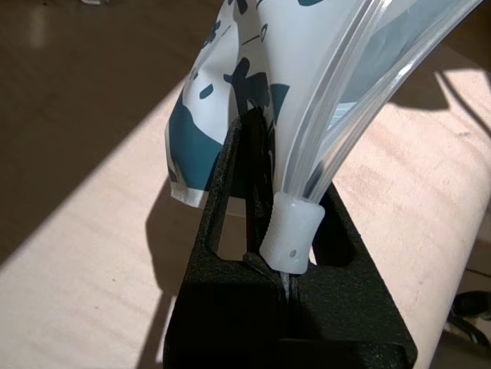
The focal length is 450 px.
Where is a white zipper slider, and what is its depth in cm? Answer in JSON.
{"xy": [290, 231], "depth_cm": 8.6}
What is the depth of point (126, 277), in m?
0.22
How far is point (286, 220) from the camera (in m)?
0.09
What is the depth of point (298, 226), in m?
0.09
